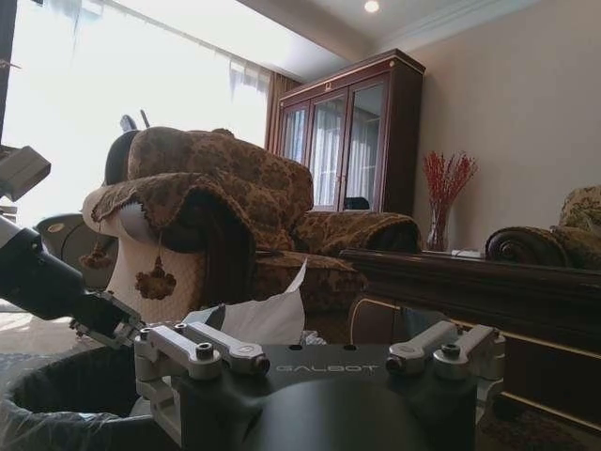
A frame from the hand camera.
pixel x=108, y=44 camera range (metres): 3.17
pixel x=124, y=32 camera range (metres): 3.24
pixel x=203, y=169 camera range (metres): 1.64
pixel x=153, y=115 camera range (metres): 3.40
pixel x=381, y=173 camera range (metres): 2.92
pixel x=542, y=165 camera range (metres): 2.42
